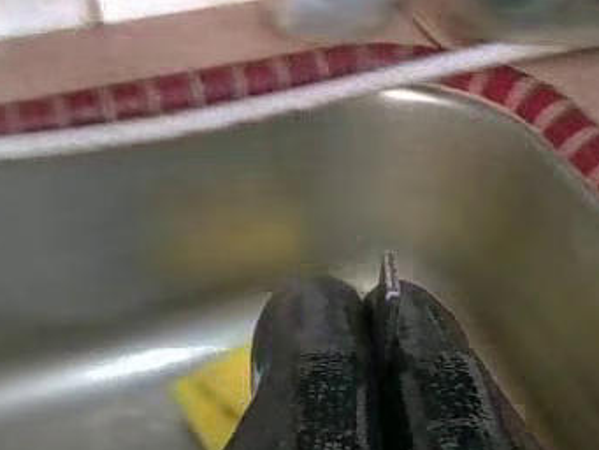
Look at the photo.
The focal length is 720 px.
In this image, the depth of point (554, 243) is roughly 29.2 centimetres.
Depth-wise, point (353, 248) exceeds point (552, 246) by 8.4 centimetres.
From the viewpoint of this photo, point (329, 37) is 33.5 centimetres away.
As far as I can tell, point (571, 352) is 29.4 centimetres from the camera.
Point (455, 431) is at a depth of 6.3 centimetres.
The straight-line distance between point (552, 246) and point (571, 352) is 4.6 centimetres.
The estimated depth of point (417, 97) from the camera is 32.0 centimetres.
